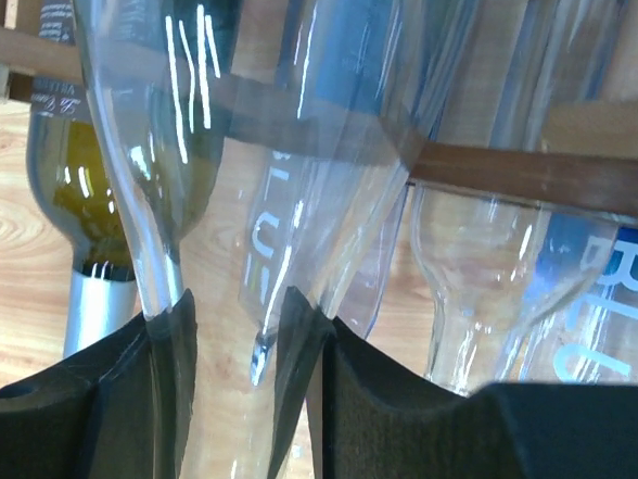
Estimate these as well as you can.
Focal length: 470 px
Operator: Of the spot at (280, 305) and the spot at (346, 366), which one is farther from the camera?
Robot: the spot at (280, 305)
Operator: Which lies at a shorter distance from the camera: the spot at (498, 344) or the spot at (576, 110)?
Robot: the spot at (576, 110)
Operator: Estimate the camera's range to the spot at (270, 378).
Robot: 11.1 centimetres
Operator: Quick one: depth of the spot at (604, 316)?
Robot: 21.5 centimetres
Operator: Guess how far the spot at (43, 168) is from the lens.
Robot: 16.5 centimetres
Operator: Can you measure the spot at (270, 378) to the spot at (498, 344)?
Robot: 9.4 centimetres
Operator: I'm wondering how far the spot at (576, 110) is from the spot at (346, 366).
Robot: 6.0 centimetres
